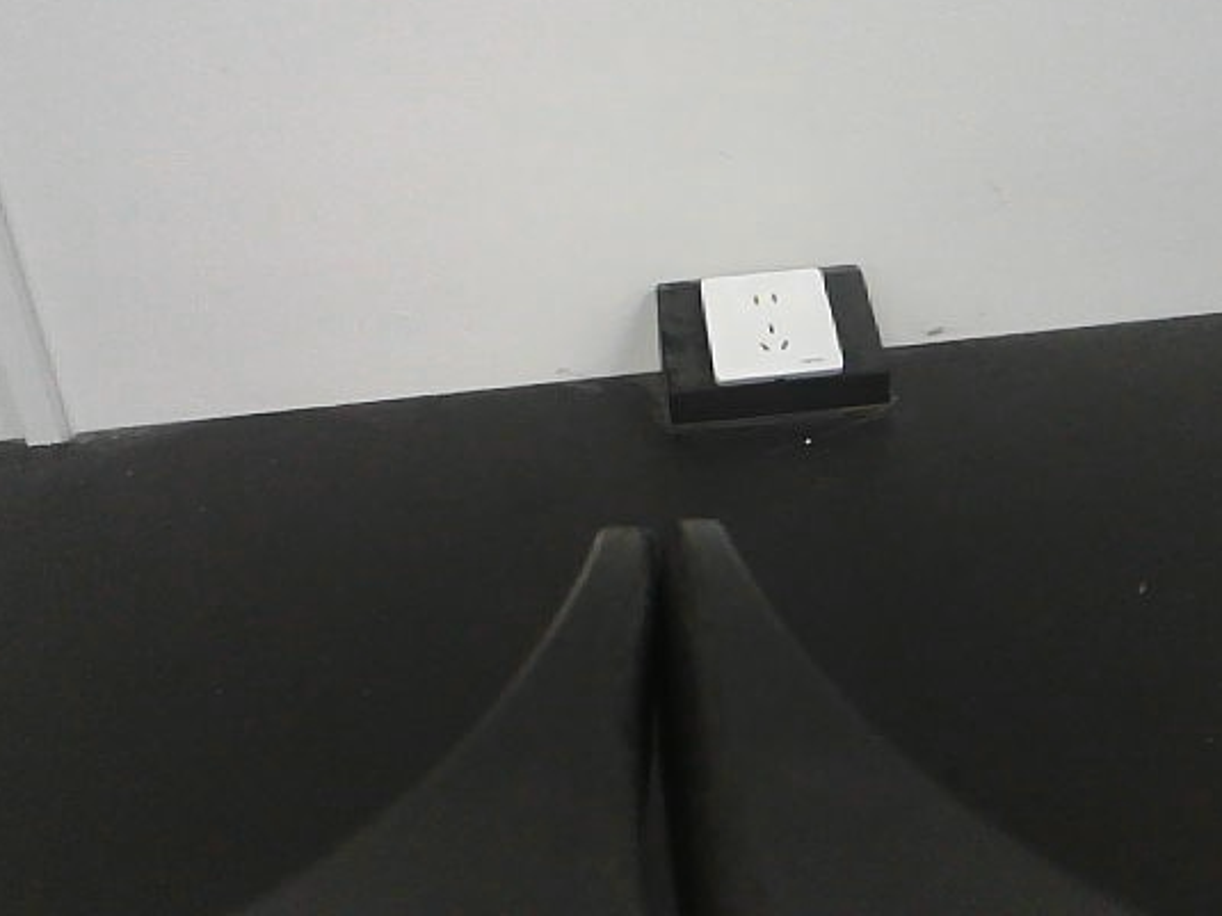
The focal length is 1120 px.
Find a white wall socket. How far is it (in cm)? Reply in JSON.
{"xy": [770, 323], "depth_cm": 75.7}
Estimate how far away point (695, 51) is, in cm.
74.0
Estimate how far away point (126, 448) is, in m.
0.772
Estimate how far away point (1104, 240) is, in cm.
81.1
